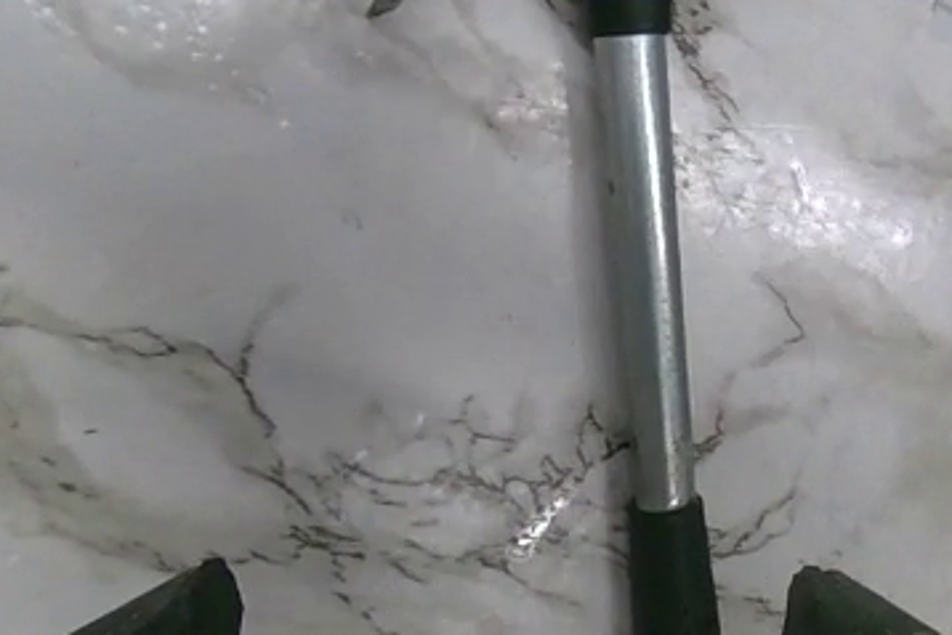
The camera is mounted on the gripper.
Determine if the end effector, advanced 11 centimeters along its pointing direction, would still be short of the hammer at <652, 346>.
no

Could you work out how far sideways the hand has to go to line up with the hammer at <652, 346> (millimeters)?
From here, 24 millimeters to the right.

